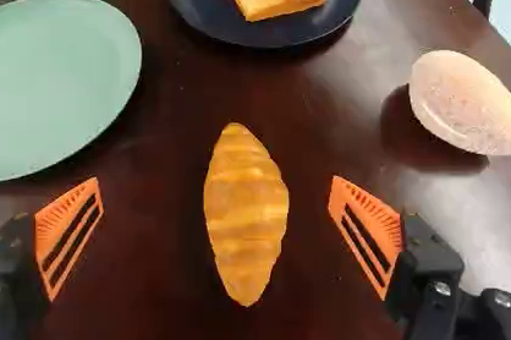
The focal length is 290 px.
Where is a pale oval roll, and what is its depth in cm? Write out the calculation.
Location: (473, 105)
Opposite edges: (445, 141), (493, 73)
Size in pixels = √((493 − 445)² + (141 − 73)²) = 83 px
Actual size ≈ 6.8 cm
Distance = focal length × actual size ÷ size in pixels = 290 × 6.8 ÷ 83 = 23.8 cm
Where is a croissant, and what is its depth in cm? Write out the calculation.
Location: (247, 212)
Opposite edges: (246, 127), (246, 306)
Size in pixels = 306 − 127 = 179 px
Actual size ≈ 13.6 cm
Distance = focal length × actual size ÷ size in pixels = 290 × 13.6 ÷ 179 = 22.0 cm
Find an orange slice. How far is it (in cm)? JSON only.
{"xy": [256, 4], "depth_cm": 34.7}
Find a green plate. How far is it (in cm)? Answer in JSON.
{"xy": [22, 87], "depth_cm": 31.5}
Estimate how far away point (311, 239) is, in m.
0.237
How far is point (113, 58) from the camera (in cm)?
32.6
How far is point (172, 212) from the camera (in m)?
0.252
